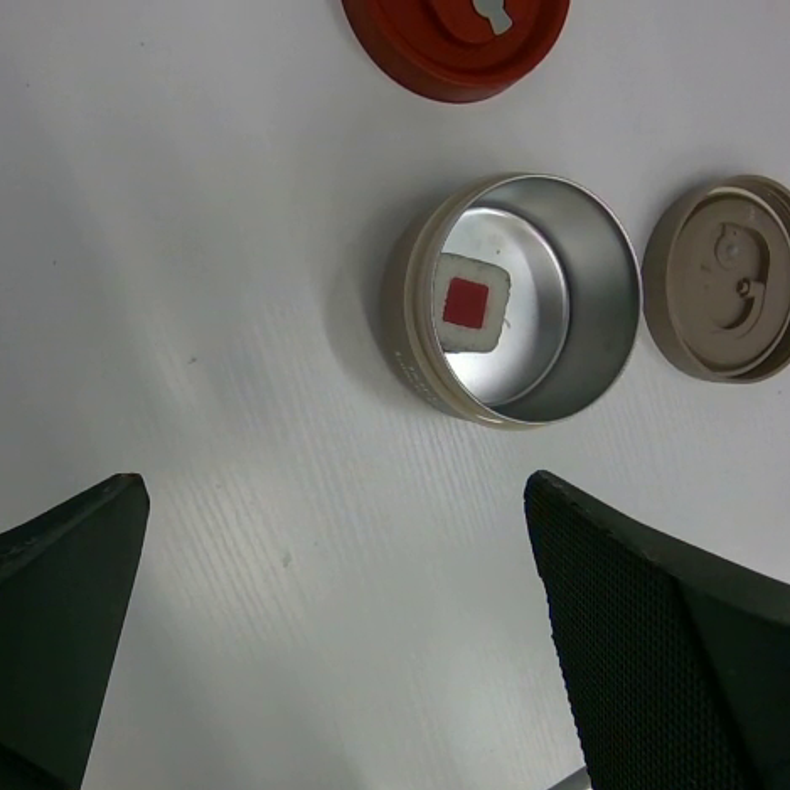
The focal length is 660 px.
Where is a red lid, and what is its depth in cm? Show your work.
Position in the image: (457, 51)
Edges: (368, 51), (548, 51)
Size in the image = 548 − 368 = 180 px
Real size ≈ 8.9 cm
Distance = focal length × real size / size in the image = 660 × 8.9 / 180 = 32.6 cm
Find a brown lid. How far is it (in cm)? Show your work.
Position in the image: (733, 253)
Edges: (732, 179), (732, 381)
Size in the image = 381 − 179 = 202 px
Real size ≈ 11.5 cm
Distance = focal length × real size / size in the image = 660 × 11.5 / 202 = 37.6 cm
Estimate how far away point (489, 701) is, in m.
0.355
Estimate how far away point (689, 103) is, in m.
0.365
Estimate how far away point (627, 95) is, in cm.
35.2
